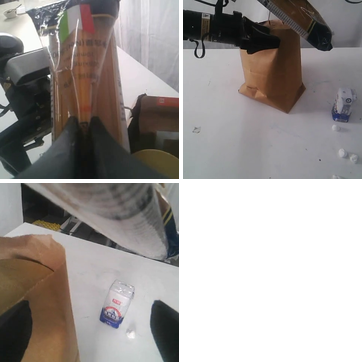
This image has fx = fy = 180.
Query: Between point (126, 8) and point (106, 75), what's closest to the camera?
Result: Point (106, 75).
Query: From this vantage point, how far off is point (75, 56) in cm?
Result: 11.5 cm.
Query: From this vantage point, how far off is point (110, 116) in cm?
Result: 12.5 cm.
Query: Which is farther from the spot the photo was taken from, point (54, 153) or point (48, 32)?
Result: Point (48, 32).
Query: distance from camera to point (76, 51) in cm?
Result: 11.5 cm.
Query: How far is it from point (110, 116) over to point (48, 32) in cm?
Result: 7.0 cm.
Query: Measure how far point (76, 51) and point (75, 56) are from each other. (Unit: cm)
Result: 0.3 cm.
